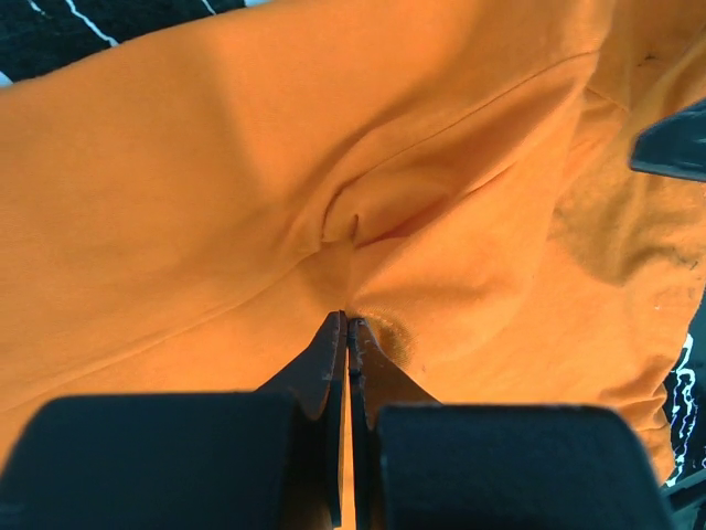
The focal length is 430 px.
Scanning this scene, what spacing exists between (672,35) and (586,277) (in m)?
0.118

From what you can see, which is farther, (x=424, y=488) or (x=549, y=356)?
(x=549, y=356)

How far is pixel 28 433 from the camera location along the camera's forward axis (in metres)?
0.033

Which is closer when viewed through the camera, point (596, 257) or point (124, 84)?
point (124, 84)

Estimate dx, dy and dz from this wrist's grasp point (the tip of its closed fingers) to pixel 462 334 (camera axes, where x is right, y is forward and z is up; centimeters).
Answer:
(4.1, 0.8, -0.4)

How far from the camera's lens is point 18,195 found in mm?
145

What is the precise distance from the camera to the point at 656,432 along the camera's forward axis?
295 mm

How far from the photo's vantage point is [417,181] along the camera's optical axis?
0.537 ft

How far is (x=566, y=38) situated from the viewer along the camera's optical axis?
5.78 inches

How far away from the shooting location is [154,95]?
0.147 metres

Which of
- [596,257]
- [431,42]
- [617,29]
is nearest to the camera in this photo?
[431,42]

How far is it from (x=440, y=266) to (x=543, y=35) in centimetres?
8.8

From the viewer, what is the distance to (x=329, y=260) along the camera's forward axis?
0.187 m

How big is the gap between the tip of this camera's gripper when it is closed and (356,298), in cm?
1.0

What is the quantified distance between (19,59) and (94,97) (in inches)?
0.85

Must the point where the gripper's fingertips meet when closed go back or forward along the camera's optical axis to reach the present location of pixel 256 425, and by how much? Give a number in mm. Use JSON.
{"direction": "back", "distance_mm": 117}

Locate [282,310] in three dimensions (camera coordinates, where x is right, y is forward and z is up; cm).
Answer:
(-3.2, 19.2, -1.9)

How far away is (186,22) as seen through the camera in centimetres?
14.2

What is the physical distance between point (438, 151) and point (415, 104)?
0.021 meters

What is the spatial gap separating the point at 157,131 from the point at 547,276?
7.53 inches

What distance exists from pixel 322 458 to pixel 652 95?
238mm

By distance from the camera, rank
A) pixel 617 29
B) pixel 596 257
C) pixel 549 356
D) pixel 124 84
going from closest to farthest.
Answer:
1. pixel 124 84
2. pixel 617 29
3. pixel 596 257
4. pixel 549 356

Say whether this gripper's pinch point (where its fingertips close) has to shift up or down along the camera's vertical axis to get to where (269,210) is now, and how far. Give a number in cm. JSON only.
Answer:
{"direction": "up", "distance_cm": 4.3}

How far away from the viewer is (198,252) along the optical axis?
169 mm

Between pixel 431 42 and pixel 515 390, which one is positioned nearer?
pixel 431 42

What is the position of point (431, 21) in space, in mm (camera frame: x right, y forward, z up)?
(29, 160, 93)

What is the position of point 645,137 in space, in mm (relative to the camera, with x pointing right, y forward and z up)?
(102, 149, 46)
